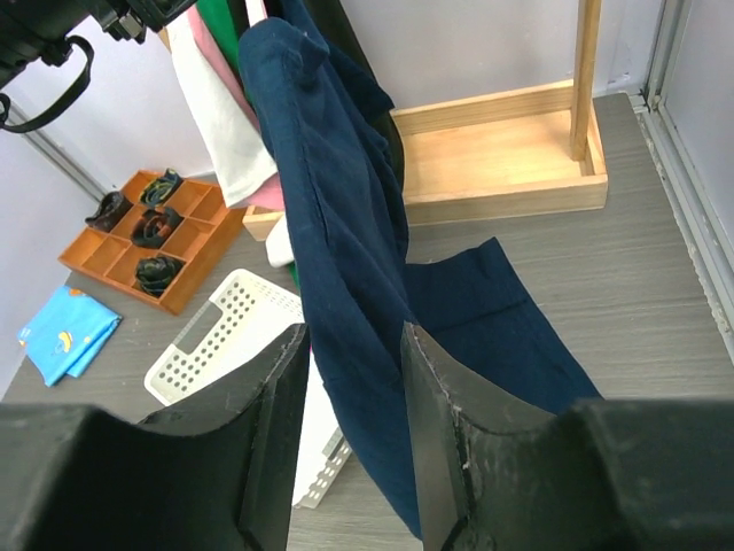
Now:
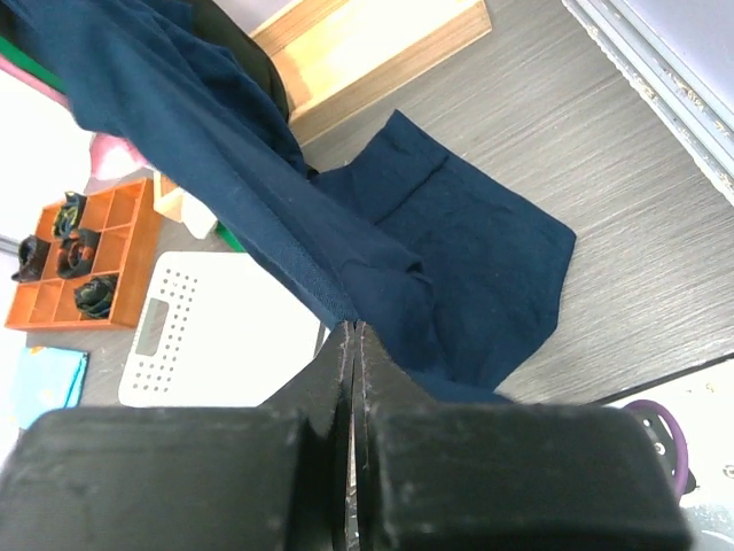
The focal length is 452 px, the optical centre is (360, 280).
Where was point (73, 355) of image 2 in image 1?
[107, 313]
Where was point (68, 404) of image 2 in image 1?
[82, 357]
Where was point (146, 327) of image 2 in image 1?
[195, 326]
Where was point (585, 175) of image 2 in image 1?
[645, 374]
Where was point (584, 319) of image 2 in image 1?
hidden
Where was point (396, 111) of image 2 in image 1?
[493, 238]
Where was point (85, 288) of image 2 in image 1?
[150, 262]
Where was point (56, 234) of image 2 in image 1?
[142, 200]
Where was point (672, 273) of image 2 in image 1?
hidden
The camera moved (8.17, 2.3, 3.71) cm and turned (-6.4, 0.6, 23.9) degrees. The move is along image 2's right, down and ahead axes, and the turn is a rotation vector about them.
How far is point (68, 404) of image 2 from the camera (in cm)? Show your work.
In image 1: (82, 357)
Lens distortion: small
With the camera's turn undone = (82, 357) rotated by (6.4, -0.6, -23.9) degrees = (127, 412)
Shift in x = 127 - 68 = 59 px
Pixels from centre = 127 - 360 = -233 px
Depth = (focal length * move right - pixels from centre * move ahead) / shift = (452 * 8.17 - (-233) * 3.71) / 59 = (3692.84 - (-864.43)) / 59 = 4557.27 / 59 = 77.2 cm
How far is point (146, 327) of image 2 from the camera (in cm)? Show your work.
In image 1: (195, 326)
Lens distortion: small
With the camera's turn undone = (195, 326) rotated by (6.4, -0.6, -23.9) degrees = (214, 340)
Shift in x = 214 - 146 = 68 px
Pixels from centre = 214 - 360 = -146 px
Depth = (focal length * move right - pixels from centre * move ahead) / shift = (452 * 8.17 - (-146) * 3.71) / 68 = (3692.84 - (-541.66)) / 68 = 4234.5 / 68 = 62.3 cm
